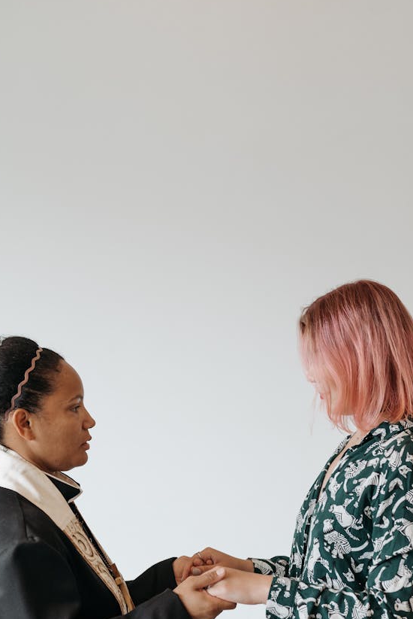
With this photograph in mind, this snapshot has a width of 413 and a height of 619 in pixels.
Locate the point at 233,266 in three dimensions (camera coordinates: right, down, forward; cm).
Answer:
(10, -15, 307)

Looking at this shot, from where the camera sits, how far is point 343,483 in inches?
64.9

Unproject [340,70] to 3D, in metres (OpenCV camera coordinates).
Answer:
(0.48, -0.85, 3.09)

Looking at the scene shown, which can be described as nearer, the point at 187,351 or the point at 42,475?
the point at 42,475

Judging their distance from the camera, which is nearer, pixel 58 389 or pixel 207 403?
pixel 58 389

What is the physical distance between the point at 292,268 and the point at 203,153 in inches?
20.9

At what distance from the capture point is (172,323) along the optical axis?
3.08m

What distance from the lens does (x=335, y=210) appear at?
120 inches

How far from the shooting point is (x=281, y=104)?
10.2ft

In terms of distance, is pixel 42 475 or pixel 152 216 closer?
pixel 42 475

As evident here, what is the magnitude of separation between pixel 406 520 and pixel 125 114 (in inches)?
81.7

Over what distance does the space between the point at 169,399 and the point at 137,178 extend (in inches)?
32.1

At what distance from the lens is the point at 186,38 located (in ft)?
10.3

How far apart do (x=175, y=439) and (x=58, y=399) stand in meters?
1.44

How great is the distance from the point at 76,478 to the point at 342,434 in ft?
3.22

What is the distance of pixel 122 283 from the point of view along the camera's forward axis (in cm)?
311

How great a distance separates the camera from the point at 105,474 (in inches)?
121

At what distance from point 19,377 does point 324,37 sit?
6.59 feet

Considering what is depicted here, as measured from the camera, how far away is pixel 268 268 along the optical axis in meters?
3.06

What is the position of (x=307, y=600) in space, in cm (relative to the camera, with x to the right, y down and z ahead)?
(19, 55, 158)

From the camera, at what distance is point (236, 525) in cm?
301
